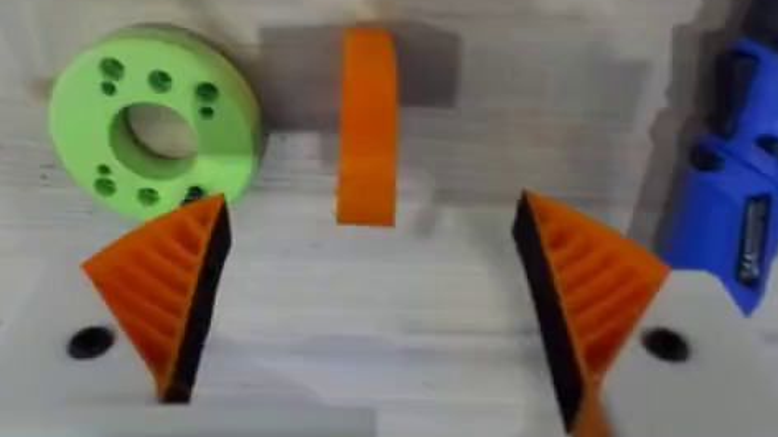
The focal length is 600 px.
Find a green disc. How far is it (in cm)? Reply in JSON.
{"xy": [152, 66], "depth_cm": 24.1}
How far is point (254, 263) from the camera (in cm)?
31.9
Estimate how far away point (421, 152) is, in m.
0.285
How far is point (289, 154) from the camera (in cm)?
28.6
